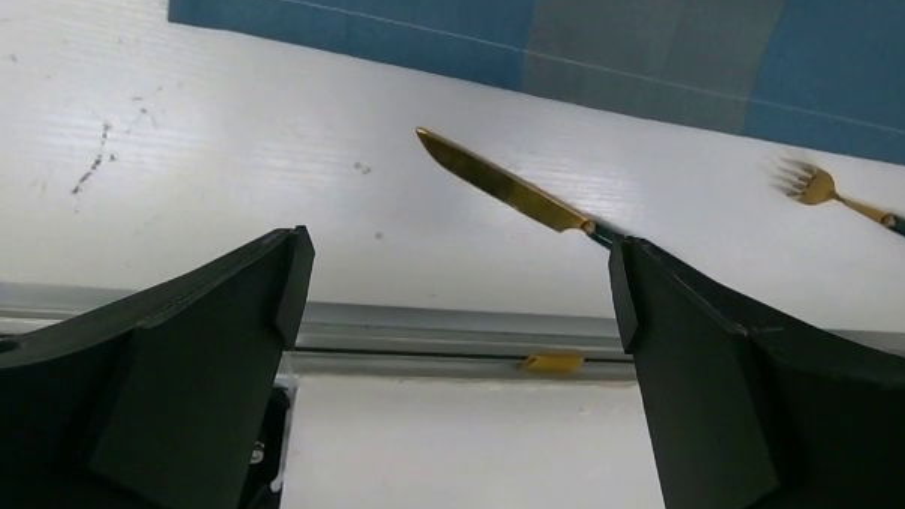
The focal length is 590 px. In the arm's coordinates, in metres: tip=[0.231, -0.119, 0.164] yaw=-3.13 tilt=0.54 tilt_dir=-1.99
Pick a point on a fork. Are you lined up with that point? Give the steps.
Fork: pixel (805, 182)
Spot straight below the gripper: (392, 94)
Error right in the picture ≈ 0.253 m
Error up in the picture ≈ -0.068 m
Picture right, in the arm's axes = (cos(yaw), sin(yaw)) = (cos(-3.13), sin(-3.13)) = (-1.000, -0.012)
Picture up, in the arm's axes = (-sin(yaw), cos(yaw)) = (0.012, -1.000)
Move = error right × picture right + error up × picture up = 0.253 × (-1.000, -0.012) + (-0.068) × (0.012, -1.000) = (-0.254, 0.065) m
New position = tip + move = (0.231, -0.119) + (-0.254, 0.065) = (-0.023, -0.054) m
Length of the move = √((-0.254)² + 0.065²) = 0.262 m
Lined up (within 0.02 m)? 0.262 ≥ 0.02, so no
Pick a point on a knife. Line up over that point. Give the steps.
Knife: pixel (521, 195)
Spot straight below the gripper: (392, 94)
Error right in the picture ≈ 0.068 m
Error up in the picture ≈ -0.060 m
Picture right, in the arm's axes = (cos(yaw), sin(yaw)) = (cos(-3.13), sin(-3.13)) = (-1.000, -0.012)
Picture up, in the arm's axes = (-sin(yaw), cos(yaw)) = (0.012, -1.000)
Move = error right × picture right + error up × picture up = 0.068 × (-1.000, -0.012) + (-0.060) × (0.012, -1.000) = (-0.069, 0.059) m
New position = tip + move = (0.231, -0.119) + (-0.069, 0.059) = (0.162, -0.060) m
Length of the move = √((-0.069)² + 0.059²) = 0.091 m
Lined up to begin with (within 0.02 m)? 0.091 ≥ 0.02, so no
